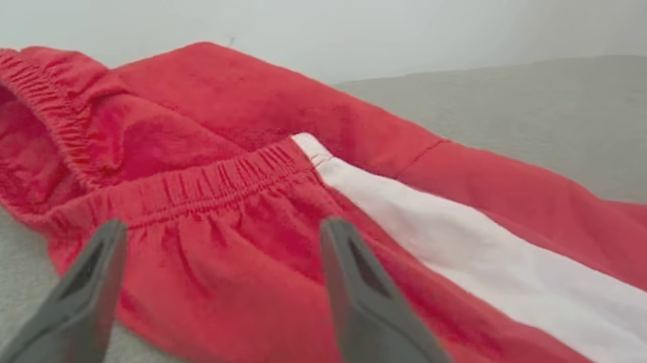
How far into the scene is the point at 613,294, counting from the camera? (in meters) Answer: 0.201 m
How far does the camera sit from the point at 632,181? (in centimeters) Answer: 31.7 cm
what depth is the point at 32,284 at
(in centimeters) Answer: 17.2 cm
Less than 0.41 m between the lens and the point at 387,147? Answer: yes
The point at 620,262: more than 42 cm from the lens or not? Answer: no
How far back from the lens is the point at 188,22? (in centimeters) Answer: 47.6 cm
